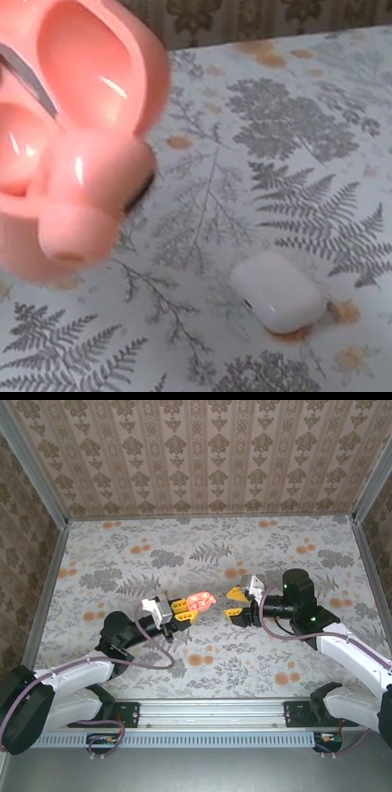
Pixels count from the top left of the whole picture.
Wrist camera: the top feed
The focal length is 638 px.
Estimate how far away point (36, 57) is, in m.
0.113
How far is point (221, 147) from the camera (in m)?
0.549
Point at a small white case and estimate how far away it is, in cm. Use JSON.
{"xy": [280, 290], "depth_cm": 39.2}
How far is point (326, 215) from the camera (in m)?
0.477
